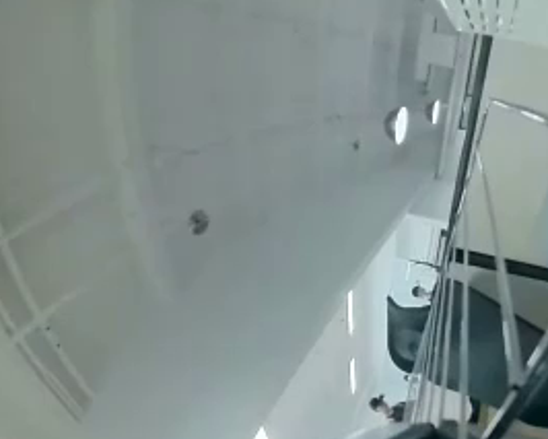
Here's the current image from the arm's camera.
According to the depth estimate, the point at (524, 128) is 56.9 centimetres from the camera.
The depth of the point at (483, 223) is 71.3 centimetres.
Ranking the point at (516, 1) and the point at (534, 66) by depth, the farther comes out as the point at (534, 66).
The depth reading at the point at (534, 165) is 57.7 centimetres.
